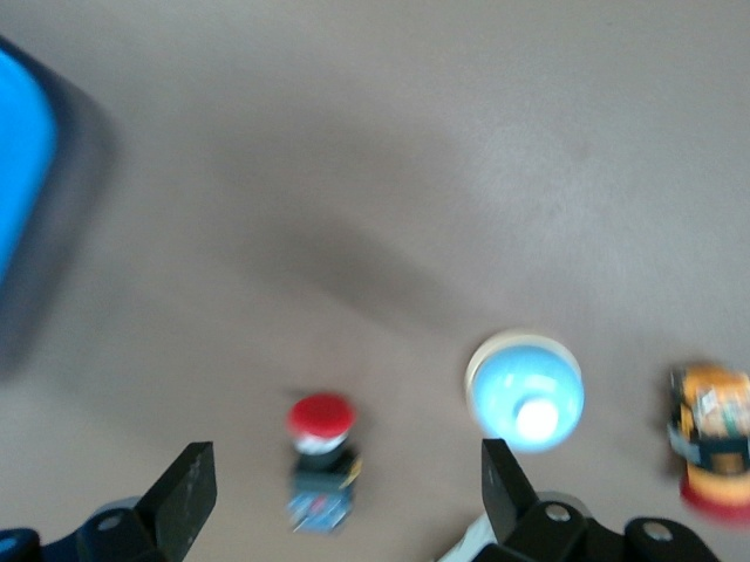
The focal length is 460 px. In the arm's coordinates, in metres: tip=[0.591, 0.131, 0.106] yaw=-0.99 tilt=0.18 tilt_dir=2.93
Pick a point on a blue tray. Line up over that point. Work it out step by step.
Blue tray: at (27, 117)
Where the gripper would land: (379, 342)
Offset right in the picture ≈ -0.171 m
Offset up in the picture ≈ 0.126 m
Picture right, in the arm's axes = (cos(yaw), sin(yaw)) = (cos(-0.99), sin(-0.99)) = (0.549, -0.836)
Picture up, in the arm's axes = (-sin(yaw), cos(yaw)) = (0.836, 0.549)
Move = offset right * picture right + offset up * picture up = -0.171 * (0.549, -0.836) + 0.126 * (0.836, 0.549) = (0.011, 0.212) m
Target = tip + move = (0.591, 0.131) + (0.011, 0.212) = (0.602, 0.343) m
Distance to move = sqrt(0.011^2 + 0.212^2) = 0.212 m
Lined up before moving (within 0.02 m)? 0.212 >= 0.02, so no
